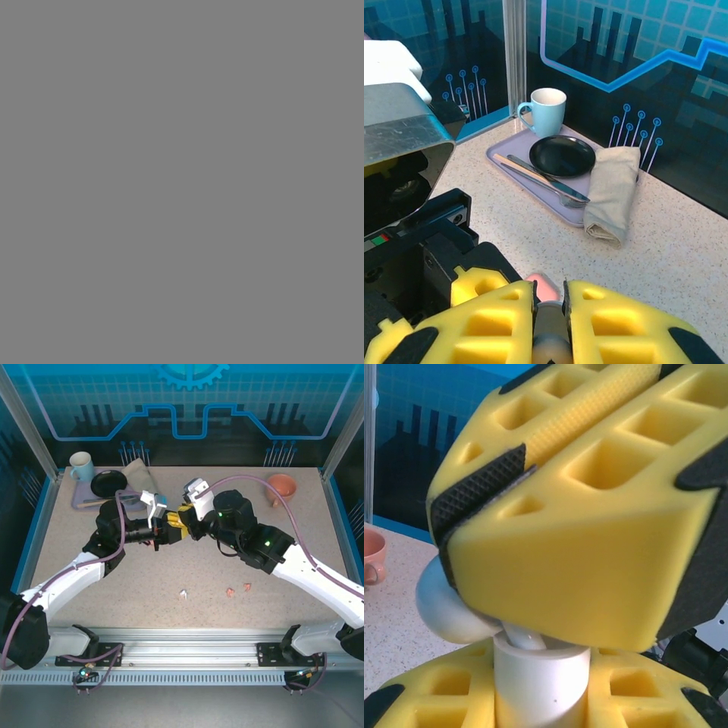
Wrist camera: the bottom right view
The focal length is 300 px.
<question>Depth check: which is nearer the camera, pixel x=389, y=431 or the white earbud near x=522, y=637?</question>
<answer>The nearer one is the white earbud near x=522, y=637.</answer>
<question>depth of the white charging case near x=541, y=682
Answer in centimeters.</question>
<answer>Approximately 5.7 cm.</answer>
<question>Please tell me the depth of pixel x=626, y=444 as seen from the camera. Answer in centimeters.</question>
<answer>Estimated at 4.6 cm.</answer>
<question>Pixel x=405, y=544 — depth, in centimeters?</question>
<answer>Roughly 69.3 cm from the viewpoint.</answer>
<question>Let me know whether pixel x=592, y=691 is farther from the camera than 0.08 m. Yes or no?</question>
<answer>No</answer>
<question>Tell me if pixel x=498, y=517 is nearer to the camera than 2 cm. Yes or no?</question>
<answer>No</answer>
